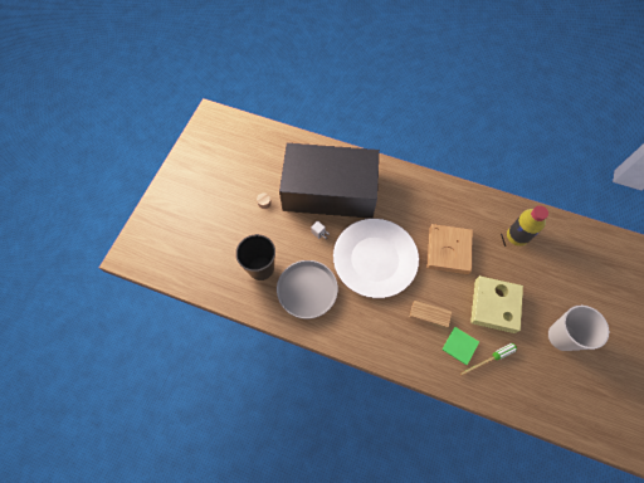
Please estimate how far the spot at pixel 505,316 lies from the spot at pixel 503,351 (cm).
7.8

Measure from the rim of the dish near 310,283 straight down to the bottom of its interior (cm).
1.6

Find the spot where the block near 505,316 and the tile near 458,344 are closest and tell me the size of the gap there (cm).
2.7

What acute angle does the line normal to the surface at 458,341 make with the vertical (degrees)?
0

